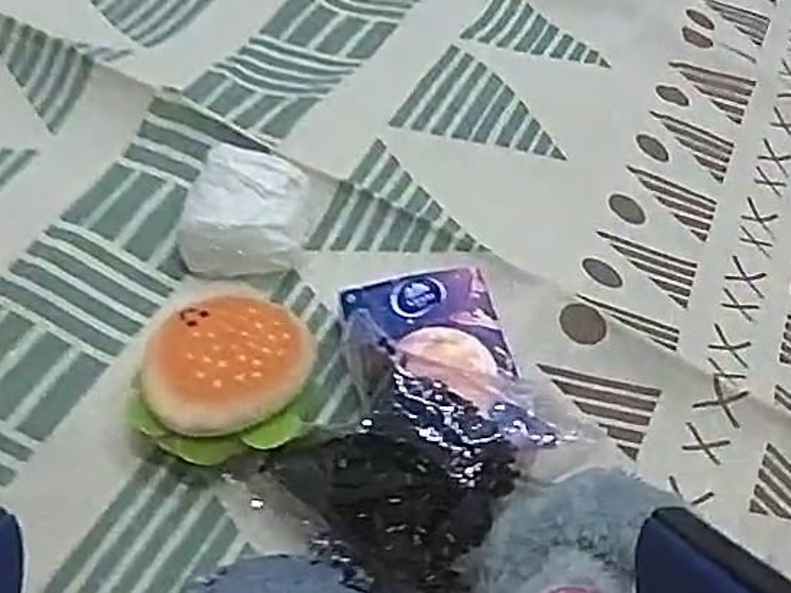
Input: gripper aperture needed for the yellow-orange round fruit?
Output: yellow-orange round fruit not found
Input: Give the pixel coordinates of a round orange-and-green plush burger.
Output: column 221, row 370
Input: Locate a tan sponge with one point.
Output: tan sponge not visible
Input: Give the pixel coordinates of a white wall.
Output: not in this picture
